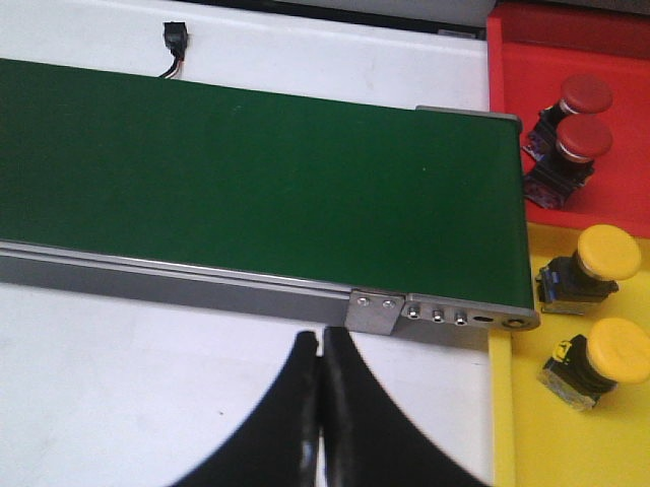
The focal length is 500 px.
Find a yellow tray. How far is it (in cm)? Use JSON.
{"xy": [549, 443], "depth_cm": 32.6}
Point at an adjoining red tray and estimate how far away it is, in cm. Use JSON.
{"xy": [540, 45], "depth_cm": 51.5}
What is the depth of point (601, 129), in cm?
36.1
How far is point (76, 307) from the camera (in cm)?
36.4
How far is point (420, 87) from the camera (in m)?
0.484
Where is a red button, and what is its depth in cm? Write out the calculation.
Position in the image: (585, 91)
Edge pixels: (562, 93), (611, 93)
Size in pixels = 611 − 562 = 49 px
Actual size ≈ 3.6 cm
Depth = focal length × actual size ÷ size in pixels = 500 × 3.6 ÷ 49 = 36.7 cm
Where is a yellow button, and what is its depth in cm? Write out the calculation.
Position in the image: (616, 344)
Edge pixels: (618, 318), (618, 381)
Size in pixels = 381 − 318 = 63 px
Actual size ≈ 3.6 cm
Depth = focal length × actual size ÷ size in pixels = 500 × 3.6 ÷ 63 = 28.6 cm
